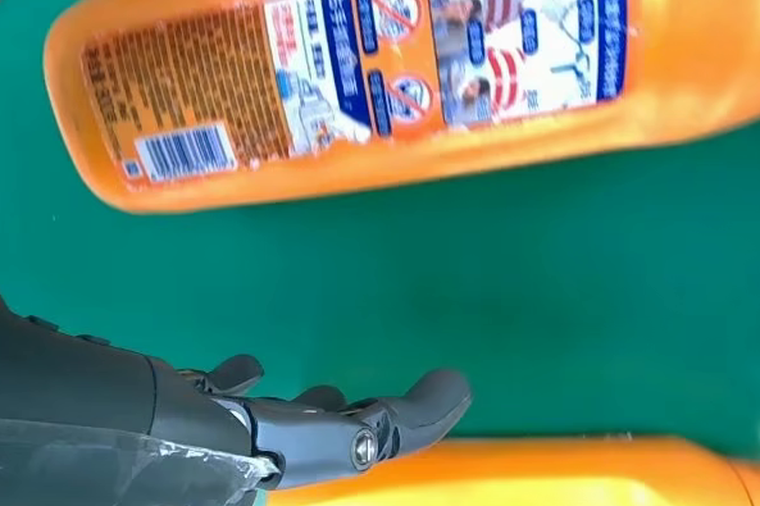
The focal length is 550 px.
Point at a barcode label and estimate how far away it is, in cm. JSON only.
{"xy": [181, 154], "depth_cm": 18.7}
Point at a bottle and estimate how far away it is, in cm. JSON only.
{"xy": [280, 73], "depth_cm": 16.9}
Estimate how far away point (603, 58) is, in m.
0.154
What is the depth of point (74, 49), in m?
0.179
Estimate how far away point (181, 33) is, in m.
0.170
